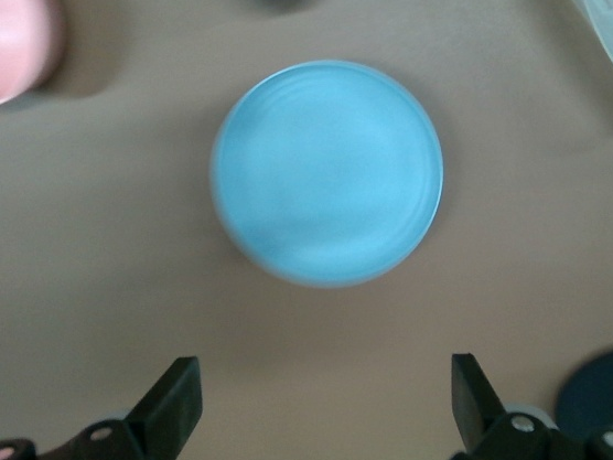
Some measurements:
**If the gripper has to get closer to the pink plate at (30,12), which way should it move vertically in the image, down or up?**
Up

**In the frame, are the jaws right or left of the pink plate at (30,12)?**
Right

**right or left: where does the blue plate at (326,167) have to go to get to the pink plate at (30,12)?**
Left

**From the pink plate at (30,12), which vertical direction in the image leads to the blue plate at (326,167)? Say up or down.**
Down

